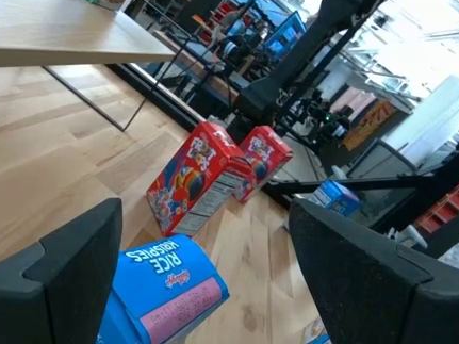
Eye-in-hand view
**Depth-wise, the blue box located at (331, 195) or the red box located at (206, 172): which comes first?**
The red box

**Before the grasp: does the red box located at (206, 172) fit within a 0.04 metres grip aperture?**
No

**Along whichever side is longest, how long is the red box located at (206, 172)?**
12.9 centimetres

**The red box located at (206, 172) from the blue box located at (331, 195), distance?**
33.5 centimetres

